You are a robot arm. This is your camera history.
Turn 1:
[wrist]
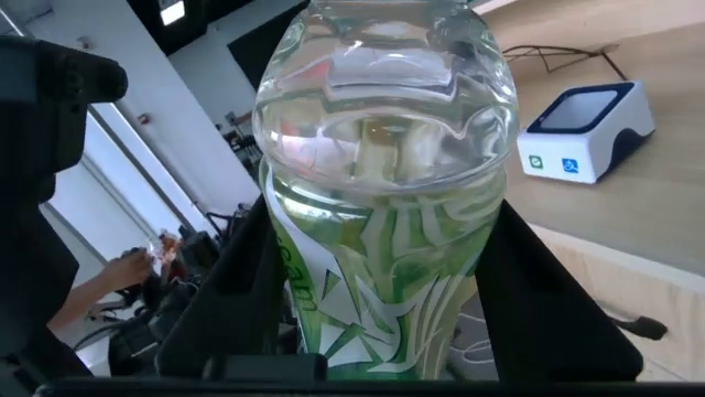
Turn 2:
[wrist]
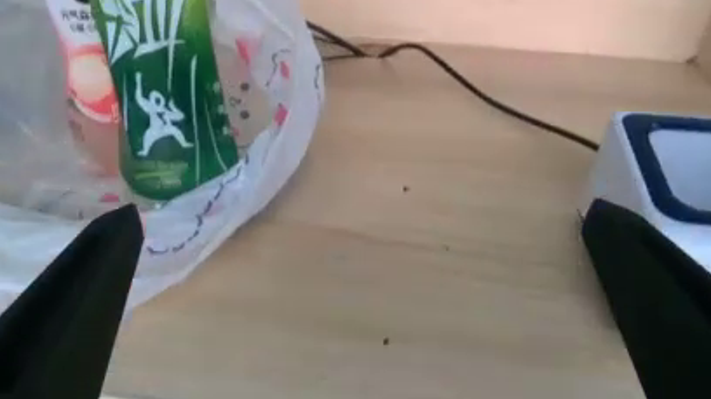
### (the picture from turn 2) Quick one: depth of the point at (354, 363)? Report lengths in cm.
The point at (354, 363) sits 25.6 cm from the camera.

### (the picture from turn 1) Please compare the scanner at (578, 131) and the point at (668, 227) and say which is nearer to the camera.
In the comparison between the scanner at (578, 131) and the point at (668, 227), the closer to the camera is the point at (668, 227).

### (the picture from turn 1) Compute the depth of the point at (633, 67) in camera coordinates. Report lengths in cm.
Measured from the camera, the point at (633, 67) is 55.9 cm away.

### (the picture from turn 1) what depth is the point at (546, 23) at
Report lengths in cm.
The camera is separated from the point at (546, 23) by 77.4 cm.

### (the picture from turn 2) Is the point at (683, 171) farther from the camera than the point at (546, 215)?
No

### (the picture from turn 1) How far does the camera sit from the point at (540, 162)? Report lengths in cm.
The z-distance from the camera to the point at (540, 162) is 42.1 cm.

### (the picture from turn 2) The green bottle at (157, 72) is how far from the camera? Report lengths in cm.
The green bottle at (157, 72) has a depth from the camera of 28.1 cm.

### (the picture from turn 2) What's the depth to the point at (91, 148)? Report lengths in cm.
Looking through the camera, the point at (91, 148) is about 36.4 cm away.

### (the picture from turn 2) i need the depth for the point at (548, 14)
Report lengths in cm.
The camera is separated from the point at (548, 14) by 60.2 cm.

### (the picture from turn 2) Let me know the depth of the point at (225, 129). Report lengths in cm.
The distance between the lens and the point at (225, 129) is 32.8 cm.

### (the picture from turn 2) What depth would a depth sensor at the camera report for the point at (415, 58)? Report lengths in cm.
From where the picture was taken, the point at (415, 58) is about 58.4 cm away.

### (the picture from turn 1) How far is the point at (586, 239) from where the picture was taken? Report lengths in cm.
The camera sees the point at (586, 239) at a depth of 34.3 cm.

